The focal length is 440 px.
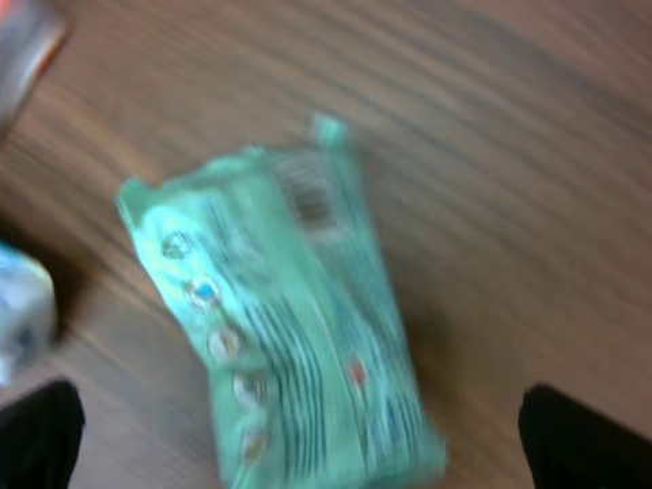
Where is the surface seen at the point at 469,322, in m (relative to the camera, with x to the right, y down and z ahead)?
(0.055, 0.030, 0.172)

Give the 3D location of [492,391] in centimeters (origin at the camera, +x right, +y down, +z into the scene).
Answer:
(6.5, 5.8, 17.5)

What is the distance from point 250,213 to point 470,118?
88 mm

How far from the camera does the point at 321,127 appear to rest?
0.162m

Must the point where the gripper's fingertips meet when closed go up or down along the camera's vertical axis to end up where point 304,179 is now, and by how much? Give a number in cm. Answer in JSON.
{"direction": "up", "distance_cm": 5.6}

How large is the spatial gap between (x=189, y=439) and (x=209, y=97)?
135mm

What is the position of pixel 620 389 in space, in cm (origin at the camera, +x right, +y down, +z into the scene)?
(11.6, 5.7, 17.6)

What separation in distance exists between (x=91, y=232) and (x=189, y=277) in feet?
0.170

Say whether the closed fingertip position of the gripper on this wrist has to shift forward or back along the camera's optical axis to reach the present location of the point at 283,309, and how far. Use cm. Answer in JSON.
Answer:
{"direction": "forward", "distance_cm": 4.7}

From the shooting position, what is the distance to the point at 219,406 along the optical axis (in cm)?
14.8

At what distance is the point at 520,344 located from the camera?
17.3 centimetres

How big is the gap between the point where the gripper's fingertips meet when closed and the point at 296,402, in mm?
52

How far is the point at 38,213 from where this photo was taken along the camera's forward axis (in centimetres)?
16.5

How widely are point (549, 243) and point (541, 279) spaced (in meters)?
0.014

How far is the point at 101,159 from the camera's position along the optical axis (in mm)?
163

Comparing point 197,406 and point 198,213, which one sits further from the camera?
point 197,406

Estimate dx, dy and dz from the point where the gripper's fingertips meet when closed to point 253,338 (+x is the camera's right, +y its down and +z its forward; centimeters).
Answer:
(-2.0, -0.4, 4.9)

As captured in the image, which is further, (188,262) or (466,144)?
(466,144)

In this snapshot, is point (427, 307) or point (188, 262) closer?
point (188, 262)

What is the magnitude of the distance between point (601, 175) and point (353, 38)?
105mm

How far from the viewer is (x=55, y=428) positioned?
0.262 ft

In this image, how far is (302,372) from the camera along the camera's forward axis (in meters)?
0.143

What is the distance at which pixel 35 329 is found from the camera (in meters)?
0.148

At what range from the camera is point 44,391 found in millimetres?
79
